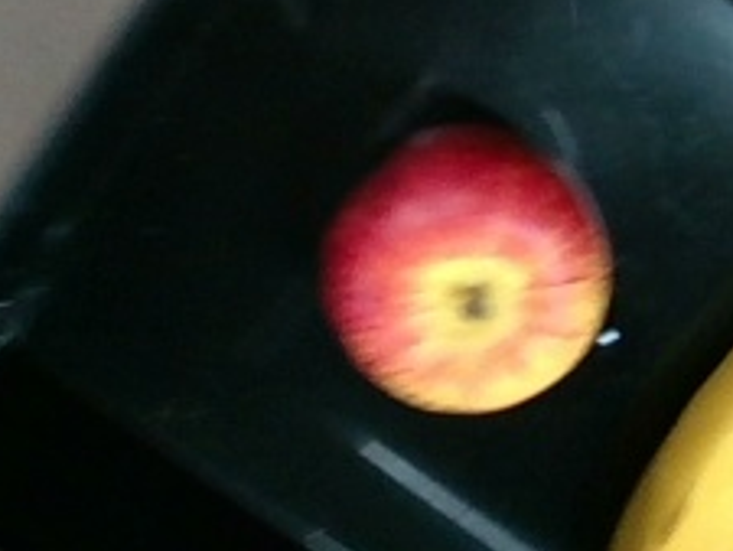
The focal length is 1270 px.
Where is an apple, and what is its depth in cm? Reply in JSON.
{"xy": [464, 252], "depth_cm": 30.7}
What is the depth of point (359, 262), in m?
0.312
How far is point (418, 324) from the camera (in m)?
0.313
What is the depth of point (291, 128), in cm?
37.1
